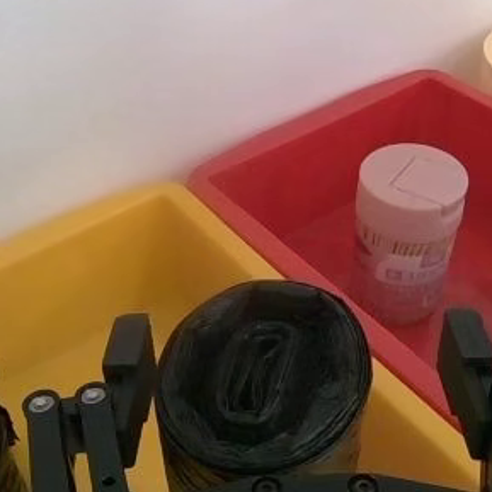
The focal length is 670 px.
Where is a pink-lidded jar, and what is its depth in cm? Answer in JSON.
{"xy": [412, 184], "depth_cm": 30.2}
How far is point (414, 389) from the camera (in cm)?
23.8
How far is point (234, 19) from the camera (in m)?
0.327
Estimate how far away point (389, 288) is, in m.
0.326
